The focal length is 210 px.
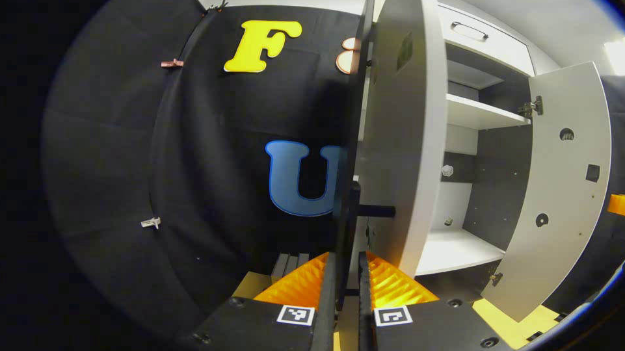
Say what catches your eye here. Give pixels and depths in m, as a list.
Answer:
- dark handle (350, 205): 0.119 m

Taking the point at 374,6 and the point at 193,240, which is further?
the point at 193,240

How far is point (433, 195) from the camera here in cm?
10.7

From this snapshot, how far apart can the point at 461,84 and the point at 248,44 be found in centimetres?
86.5

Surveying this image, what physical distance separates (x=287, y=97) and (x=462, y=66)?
0.60 metres

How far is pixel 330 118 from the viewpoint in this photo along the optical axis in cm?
73.3

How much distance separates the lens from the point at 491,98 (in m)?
0.49

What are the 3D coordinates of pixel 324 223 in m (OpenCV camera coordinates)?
(0.040, 0.210, 0.799)

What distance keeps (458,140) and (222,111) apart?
2.900ft

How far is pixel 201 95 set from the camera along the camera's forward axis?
0.68m

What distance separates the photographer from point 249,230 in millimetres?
805

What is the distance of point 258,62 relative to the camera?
69.0 centimetres

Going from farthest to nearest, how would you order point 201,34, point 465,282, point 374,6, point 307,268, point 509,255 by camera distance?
point 201,34, point 465,282, point 509,255, point 374,6, point 307,268

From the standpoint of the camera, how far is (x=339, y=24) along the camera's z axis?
0.68 metres

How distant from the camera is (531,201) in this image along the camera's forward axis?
0.32 metres

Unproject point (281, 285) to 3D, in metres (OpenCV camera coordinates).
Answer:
(-0.019, 0.065, 0.096)

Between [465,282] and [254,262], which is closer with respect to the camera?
[465,282]

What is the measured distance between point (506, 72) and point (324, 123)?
651mm
